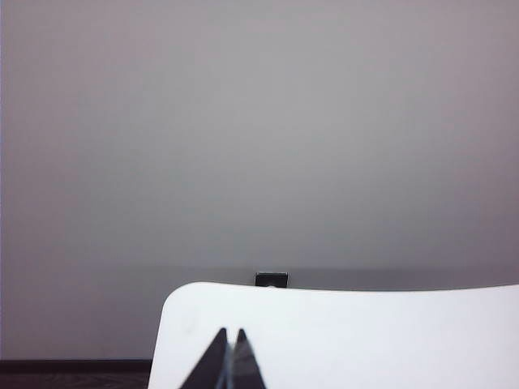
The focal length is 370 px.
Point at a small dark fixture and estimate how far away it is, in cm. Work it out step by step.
Position in the image: (271, 280)
Opposite edges: (255, 280), (287, 280)
Span in pixels = 287 - 255 = 32 px
Real span ≈ 8.8 cm
Distance from the camera = focal length × real span / span in pixels = 370 × 8.8 / 32 = 101.8 cm
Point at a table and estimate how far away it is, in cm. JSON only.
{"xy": [366, 339], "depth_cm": 47.9}
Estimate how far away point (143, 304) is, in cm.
100.8
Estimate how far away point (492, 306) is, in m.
0.544
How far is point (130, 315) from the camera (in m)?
1.027
